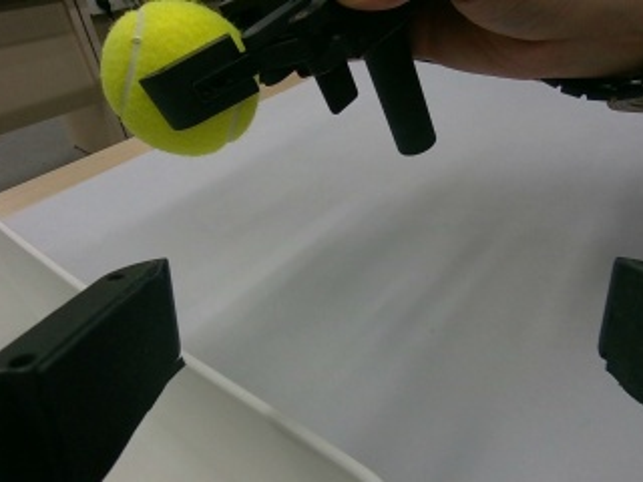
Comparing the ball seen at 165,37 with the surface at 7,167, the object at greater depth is the surface at 7,167.
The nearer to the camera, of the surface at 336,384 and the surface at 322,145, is the surface at 336,384.
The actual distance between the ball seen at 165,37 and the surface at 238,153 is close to 28.1 cm.
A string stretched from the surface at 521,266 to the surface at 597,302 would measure 5.2 cm.
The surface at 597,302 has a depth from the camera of 26.4 cm.
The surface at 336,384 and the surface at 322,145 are 28.9 cm apart.
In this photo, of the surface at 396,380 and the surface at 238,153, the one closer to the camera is the surface at 396,380.
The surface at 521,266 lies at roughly 29.6 cm from the camera.
